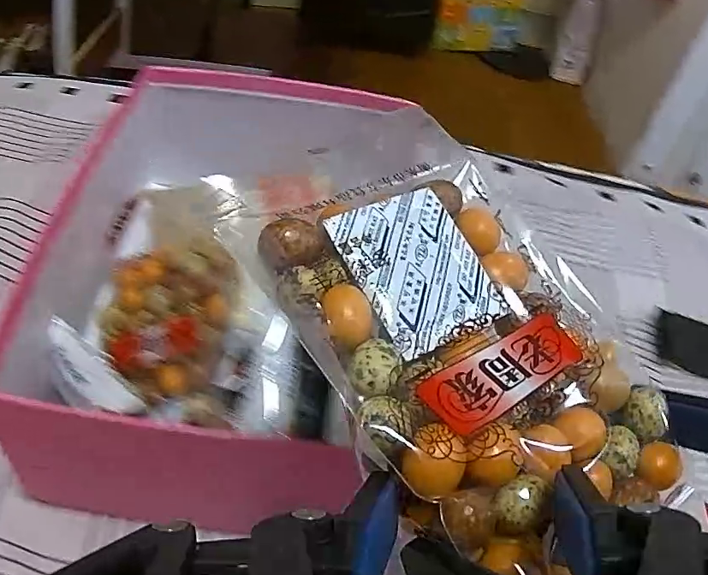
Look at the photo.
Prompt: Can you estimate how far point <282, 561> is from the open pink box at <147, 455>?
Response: They're about 7.6 inches apart.

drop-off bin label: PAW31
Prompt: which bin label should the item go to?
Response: PAW31

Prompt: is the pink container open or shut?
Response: It's open at the top.

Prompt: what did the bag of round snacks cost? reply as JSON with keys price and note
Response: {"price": null, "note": "can't tell the price from the photo"}

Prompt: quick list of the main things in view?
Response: box, snack bags, patterned cloth, gripper

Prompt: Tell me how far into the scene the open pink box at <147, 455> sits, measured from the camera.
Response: Somewhere near 10.2 inches.

